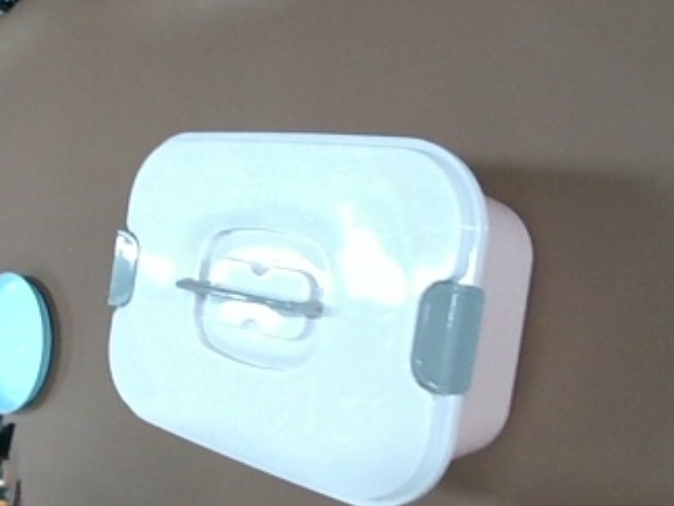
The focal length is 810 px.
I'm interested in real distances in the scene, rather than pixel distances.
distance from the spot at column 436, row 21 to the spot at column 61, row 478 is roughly 680 mm
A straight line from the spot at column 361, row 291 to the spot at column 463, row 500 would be 217 mm long.
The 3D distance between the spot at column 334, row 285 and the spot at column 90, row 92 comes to 582 mm.
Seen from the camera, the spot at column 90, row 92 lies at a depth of 980 mm.
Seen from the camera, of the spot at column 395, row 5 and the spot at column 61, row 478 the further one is the spot at column 61, row 478.
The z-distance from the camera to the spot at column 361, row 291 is 523 mm.
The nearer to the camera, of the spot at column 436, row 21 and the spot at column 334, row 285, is the spot at column 334, row 285.
